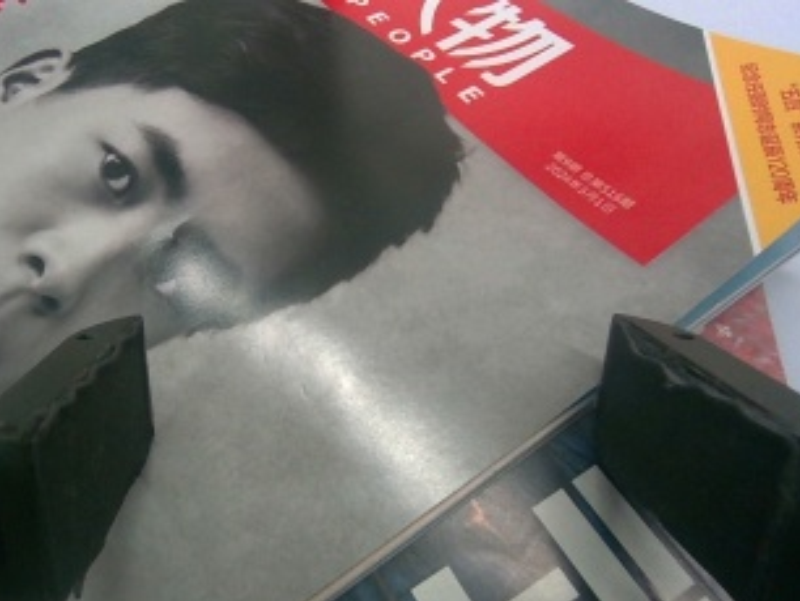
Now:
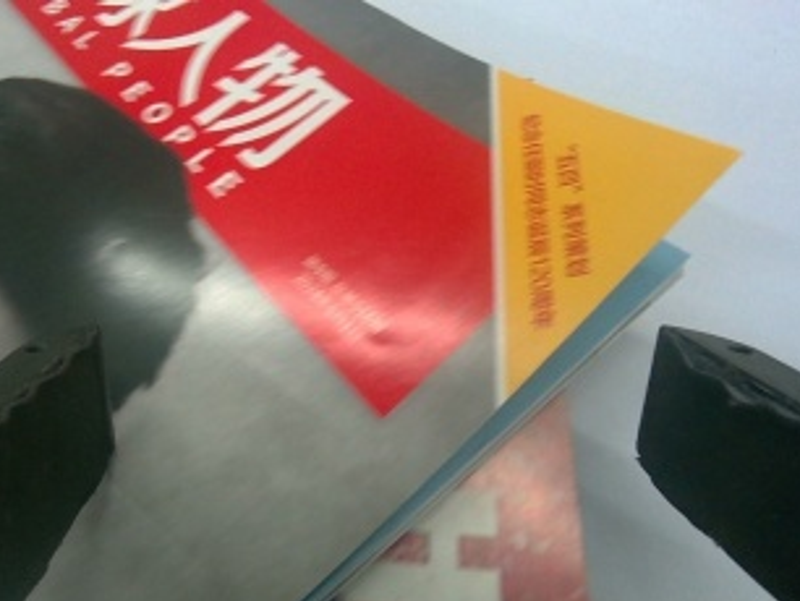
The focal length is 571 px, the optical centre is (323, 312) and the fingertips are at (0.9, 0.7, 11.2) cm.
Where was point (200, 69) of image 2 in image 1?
[433, 9]
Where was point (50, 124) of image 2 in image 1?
[302, 31]
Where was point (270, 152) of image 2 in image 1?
[507, 76]
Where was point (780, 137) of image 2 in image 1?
out of view
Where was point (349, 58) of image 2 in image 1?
[568, 16]
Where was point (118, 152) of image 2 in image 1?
[365, 57]
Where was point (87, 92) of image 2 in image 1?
[335, 13]
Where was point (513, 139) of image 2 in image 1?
[733, 79]
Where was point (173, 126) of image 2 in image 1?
[417, 48]
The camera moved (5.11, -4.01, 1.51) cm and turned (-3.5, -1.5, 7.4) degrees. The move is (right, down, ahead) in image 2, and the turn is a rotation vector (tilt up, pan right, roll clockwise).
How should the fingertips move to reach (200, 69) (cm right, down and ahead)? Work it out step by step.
In image 1: (433, 9)
Lens distortion: small
With the camera's turn undone = (433, 9) rotated by (3.5, 1.5, -7.4) degrees = (409, -52)
Parallax in x = 409 - 200 = 209 px
Pixels from centre = 409 - 323 = 86 px
Depth = (focal length · move right - pixels from centre · move ahead) / parallax = (571 · 5.11 - 86 · 1.51) / 209 = (2917.81 - 129.86) / 209 = 2787.95 / 209 = 13.3 cm
Right of the camera = (x - centre x) · depth / focal length = (200 - 323) · 13.3 / 571 = -2.9 cm
Down from the camera = (y - centre y) · depth / focal length = (69 - 312) · 13.3 / 571 = -5.7 cm
Offset = (right, down, depth) - fingertips = (-2.9, -5.7, 13.3) - (0.9, 0.7, 11.2) = (-3.8, -6.4, 2.1) cm
Is that point where the fingertips would close? no
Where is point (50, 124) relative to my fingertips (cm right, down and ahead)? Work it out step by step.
In image 1: (302, 31)
Lens distortion: small
With the camera's turn undone = (302, 31) rotated by (3.5, 1.5, -7.4) degrees = (277, -9)
Parallax in x = 277 - 50 = 227 px
Pixels from centre = 277 - 323 = -46 px
Depth = (focal length · move right - pixels from centre · move ahead) / parallax = (571 · 5.11 - (-46) · 1.51) / 227 = (2917.81 - (-69.46)) / 227 = 2987.27 / 227 = 13.2 cm
Right of the camera = (x - centre x) · depth / focal length = (50 - 323) · 13.2 / 571 = -6.3 cm
Down from the camera = (y - centre y) · depth / focal length = (124 - 312) · 13.2 / 571 = -4.3 cm
Offset = (right, down, depth) - fingertips = (-6.3, -4.3, 13.2) - (0.9, 0.7, 11.2) = (-7.2, -5.0, 2.0) cm
Is that point where the fingertips would close? no
